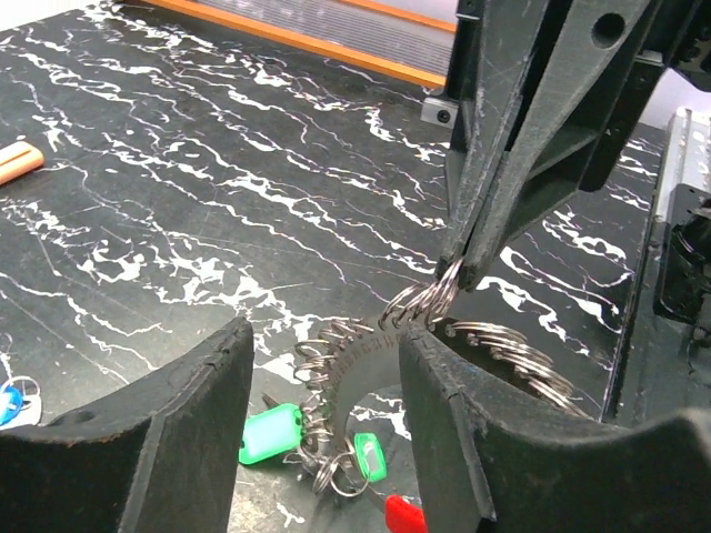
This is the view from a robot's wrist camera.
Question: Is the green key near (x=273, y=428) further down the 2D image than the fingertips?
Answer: Yes.

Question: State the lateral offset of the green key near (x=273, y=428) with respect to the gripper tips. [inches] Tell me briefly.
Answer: Something like 1.1 inches left.

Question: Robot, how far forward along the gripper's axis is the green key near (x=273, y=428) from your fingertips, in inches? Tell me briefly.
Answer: 0.6 inches more.

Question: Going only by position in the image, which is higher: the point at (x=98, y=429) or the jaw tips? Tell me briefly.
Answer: The jaw tips are higher in the image.

